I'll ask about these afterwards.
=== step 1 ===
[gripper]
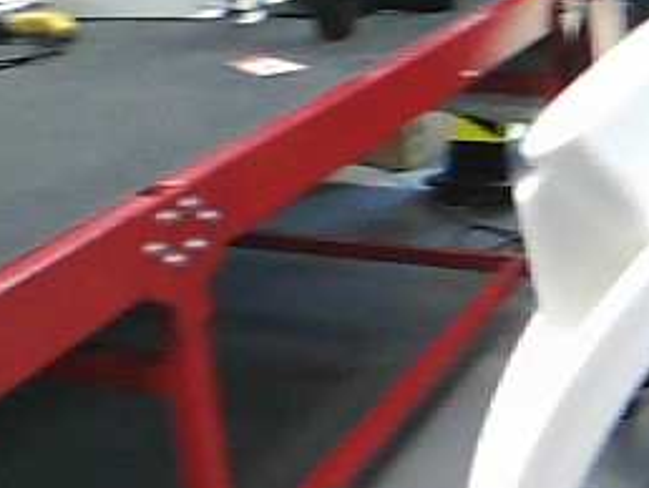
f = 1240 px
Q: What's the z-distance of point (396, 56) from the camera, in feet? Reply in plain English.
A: The camera sees point (396, 56) at a depth of 6.1 feet.
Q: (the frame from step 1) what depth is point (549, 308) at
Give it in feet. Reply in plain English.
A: The z-distance from the camera to point (549, 308) is 0.3 feet.
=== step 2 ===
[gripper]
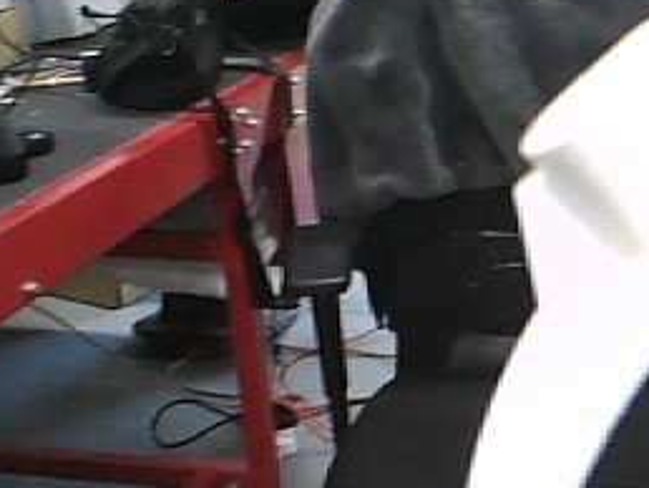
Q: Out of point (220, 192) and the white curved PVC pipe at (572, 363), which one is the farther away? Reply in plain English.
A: Between point (220, 192) and the white curved PVC pipe at (572, 363), the more distant from the lens is point (220, 192).
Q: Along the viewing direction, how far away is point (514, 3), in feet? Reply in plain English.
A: Seen from the camera, point (514, 3) lies at a depth of 5.3 feet.
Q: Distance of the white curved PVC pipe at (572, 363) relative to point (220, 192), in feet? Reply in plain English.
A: Point (220, 192) and the white curved PVC pipe at (572, 363) are 5.8 feet apart.
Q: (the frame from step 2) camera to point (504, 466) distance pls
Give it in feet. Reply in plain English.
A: As far as I can tell, point (504, 466) is 0.3 feet from the camera.
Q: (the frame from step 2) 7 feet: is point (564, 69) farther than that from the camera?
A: No.
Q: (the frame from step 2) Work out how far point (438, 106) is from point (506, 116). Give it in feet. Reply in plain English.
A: The actual distance between point (438, 106) and point (506, 116) is close to 0.3 feet.
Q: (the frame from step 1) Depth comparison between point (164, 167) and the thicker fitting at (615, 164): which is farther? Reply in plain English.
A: In terms of distance to the camera, between point (164, 167) and the thicker fitting at (615, 164) the larger belongs to point (164, 167).
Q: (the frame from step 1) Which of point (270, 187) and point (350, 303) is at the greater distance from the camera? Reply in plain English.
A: Of point (270, 187) and point (350, 303), the more remote from the camera is point (350, 303).
